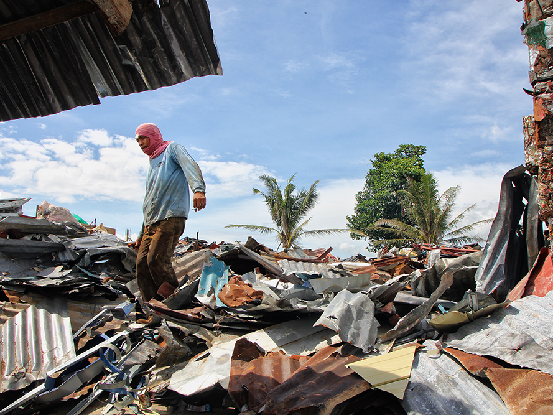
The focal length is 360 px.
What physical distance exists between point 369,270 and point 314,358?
11.1 ft

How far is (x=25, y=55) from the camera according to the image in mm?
2304

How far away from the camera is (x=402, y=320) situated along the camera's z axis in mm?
2348

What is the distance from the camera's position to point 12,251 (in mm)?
4377

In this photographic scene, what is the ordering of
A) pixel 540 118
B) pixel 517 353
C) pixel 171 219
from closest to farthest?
pixel 517 353 < pixel 540 118 < pixel 171 219

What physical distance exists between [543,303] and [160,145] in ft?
12.5

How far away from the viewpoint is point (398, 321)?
2.53m

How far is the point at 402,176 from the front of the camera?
73.9 ft

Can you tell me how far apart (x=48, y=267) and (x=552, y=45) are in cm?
569

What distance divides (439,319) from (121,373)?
6.51 ft

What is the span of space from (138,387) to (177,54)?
2028mm

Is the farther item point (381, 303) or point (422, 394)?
point (381, 303)

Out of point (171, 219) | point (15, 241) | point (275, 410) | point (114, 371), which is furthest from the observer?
point (15, 241)

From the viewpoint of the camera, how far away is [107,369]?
2253mm

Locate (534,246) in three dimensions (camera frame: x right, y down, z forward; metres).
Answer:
(2.31, 0.35, 3.15)

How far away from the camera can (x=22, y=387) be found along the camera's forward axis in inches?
86.4

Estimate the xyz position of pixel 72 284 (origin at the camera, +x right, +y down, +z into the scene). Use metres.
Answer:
(-2.01, 0.76, 3.56)

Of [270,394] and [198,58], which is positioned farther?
[198,58]

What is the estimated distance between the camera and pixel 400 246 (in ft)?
62.3

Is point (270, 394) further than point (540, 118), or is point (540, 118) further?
point (540, 118)

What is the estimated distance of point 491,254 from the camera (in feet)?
10.8

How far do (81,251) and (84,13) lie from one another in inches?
148

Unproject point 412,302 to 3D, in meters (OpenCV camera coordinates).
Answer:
(1.04, 0.72, 2.68)
